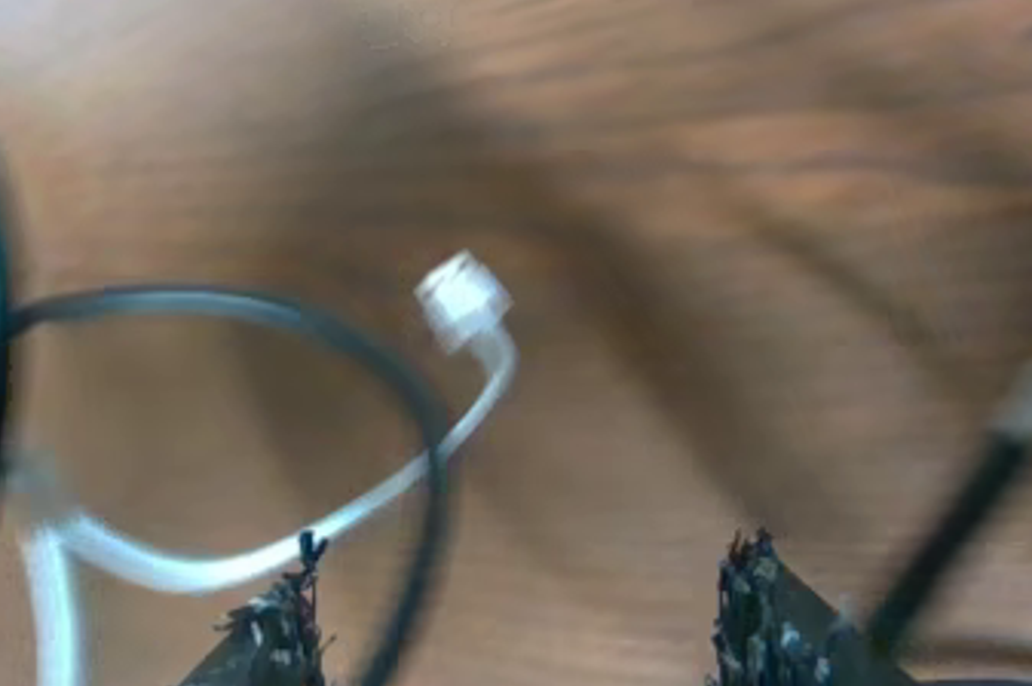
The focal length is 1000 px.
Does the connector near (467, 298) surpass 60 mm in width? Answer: no
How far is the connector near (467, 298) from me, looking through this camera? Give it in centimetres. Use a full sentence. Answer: Measured from the camera, the connector near (467, 298) is 27.5 cm away.
